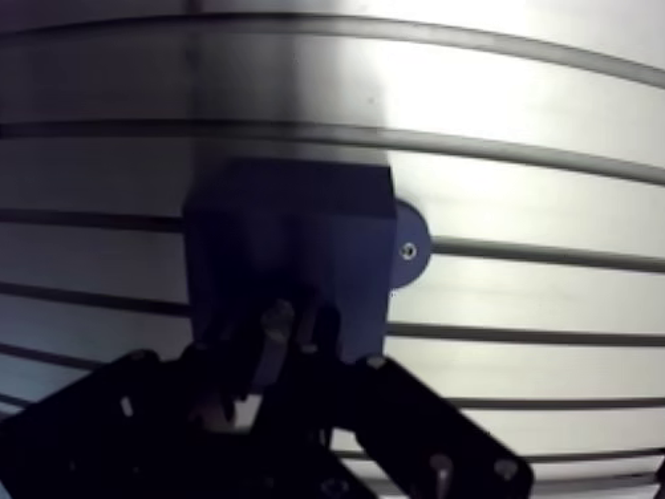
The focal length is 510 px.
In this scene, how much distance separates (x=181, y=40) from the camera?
0.212 metres

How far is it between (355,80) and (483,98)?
0.190ft

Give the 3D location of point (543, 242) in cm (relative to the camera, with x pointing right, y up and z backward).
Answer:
(10.5, 0.4, -23.9)

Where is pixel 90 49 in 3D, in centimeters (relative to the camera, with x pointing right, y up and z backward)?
(-11.9, 9.7, -21.5)

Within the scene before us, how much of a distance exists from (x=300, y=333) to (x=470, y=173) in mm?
123

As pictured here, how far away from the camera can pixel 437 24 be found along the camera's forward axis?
0.202 metres

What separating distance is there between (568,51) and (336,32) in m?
0.108

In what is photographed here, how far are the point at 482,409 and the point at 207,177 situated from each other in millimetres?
204

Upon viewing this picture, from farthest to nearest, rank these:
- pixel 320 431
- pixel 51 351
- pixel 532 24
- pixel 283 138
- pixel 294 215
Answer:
pixel 51 351, pixel 283 138, pixel 532 24, pixel 294 215, pixel 320 431

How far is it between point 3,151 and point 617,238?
0.337m

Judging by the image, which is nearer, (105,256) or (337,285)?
(337,285)

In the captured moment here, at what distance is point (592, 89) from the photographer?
0.206 metres

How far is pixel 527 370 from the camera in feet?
0.893

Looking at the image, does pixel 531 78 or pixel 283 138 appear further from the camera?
pixel 283 138

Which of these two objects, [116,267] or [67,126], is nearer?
[67,126]

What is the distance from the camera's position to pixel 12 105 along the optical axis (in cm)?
22.8

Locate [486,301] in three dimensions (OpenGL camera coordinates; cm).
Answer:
(8.0, -2.7, -25.5)

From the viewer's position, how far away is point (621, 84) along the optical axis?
20.3 cm

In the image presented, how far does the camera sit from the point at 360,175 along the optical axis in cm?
21.2

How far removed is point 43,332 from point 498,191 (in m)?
0.283

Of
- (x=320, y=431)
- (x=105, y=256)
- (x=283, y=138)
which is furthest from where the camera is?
(x=105, y=256)

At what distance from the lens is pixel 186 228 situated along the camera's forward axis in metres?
0.172

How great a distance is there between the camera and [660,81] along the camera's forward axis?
0.671 ft
